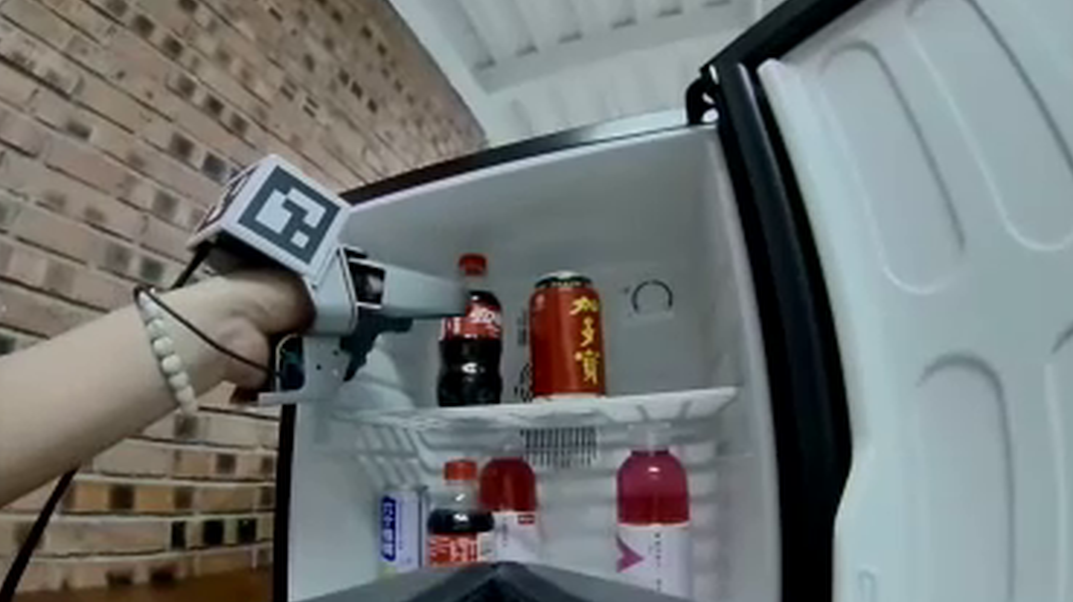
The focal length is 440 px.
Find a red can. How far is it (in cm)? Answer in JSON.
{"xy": [565, 309], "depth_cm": 37.0}
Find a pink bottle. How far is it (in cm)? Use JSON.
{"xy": [649, 484], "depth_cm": 35.7}
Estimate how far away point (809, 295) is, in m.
0.20
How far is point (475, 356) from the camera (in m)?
0.40
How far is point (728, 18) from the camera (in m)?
1.51
